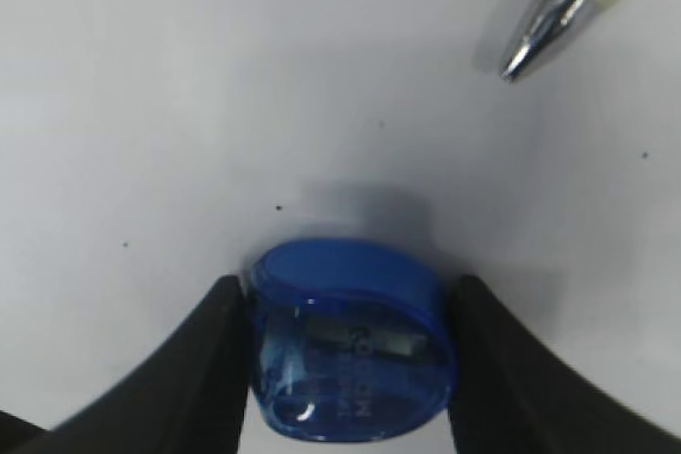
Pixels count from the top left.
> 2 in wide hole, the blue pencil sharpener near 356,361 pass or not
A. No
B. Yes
B. Yes
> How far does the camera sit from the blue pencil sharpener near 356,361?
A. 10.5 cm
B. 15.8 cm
A. 10.5 cm
